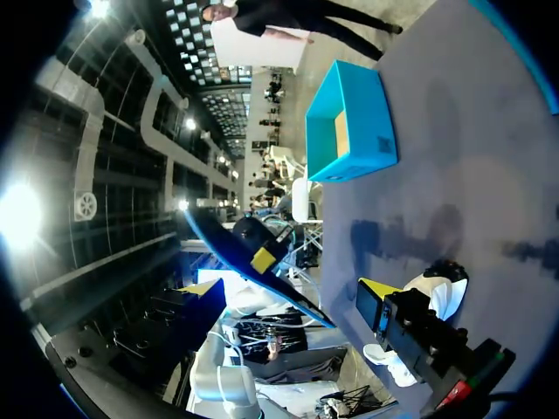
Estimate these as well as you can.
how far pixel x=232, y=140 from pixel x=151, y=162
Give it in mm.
approx. 3661 mm
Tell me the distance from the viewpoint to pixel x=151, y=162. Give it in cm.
approx. 436.5 cm
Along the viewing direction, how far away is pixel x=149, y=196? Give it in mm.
approx. 4482 mm
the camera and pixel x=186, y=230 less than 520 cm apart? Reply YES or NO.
NO
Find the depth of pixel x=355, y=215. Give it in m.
approx. 0.617 m
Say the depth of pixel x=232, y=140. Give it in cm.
approx. 709.5 cm
